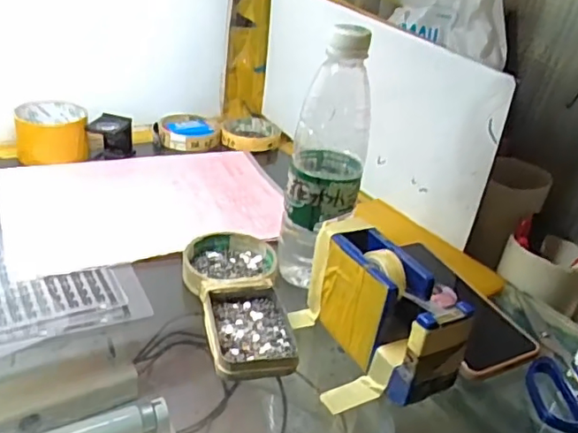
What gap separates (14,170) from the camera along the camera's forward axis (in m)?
0.636

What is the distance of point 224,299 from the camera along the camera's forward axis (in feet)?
1.595

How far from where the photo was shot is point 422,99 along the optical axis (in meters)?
0.618

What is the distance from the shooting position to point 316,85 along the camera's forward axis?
0.465 metres

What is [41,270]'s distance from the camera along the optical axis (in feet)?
1.626

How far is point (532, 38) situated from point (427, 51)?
139 millimetres

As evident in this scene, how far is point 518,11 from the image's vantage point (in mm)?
656

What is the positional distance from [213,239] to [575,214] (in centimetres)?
38.2

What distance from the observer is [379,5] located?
0.883 m

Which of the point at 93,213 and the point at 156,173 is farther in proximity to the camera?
the point at 156,173

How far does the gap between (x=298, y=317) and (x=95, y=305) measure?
0.167 metres

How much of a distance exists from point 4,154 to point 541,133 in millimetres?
618

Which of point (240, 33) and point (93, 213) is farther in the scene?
point (240, 33)

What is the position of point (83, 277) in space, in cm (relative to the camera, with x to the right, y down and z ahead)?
(-17.6, 5.3, 49.6)

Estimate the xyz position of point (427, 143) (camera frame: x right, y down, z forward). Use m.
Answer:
(0.149, -0.078, 0.622)

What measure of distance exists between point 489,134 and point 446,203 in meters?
0.094

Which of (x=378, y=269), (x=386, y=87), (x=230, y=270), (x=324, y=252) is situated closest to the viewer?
(x=378, y=269)

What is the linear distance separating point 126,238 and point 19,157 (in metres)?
0.215

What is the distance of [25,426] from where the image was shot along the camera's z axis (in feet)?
1.781

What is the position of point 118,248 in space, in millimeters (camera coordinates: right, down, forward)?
(-159, 30, 541)

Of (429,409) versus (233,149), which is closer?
(429,409)

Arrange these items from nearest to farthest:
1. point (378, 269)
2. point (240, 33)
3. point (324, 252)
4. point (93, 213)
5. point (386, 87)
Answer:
point (378, 269), point (324, 252), point (93, 213), point (386, 87), point (240, 33)

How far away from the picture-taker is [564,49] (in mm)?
608
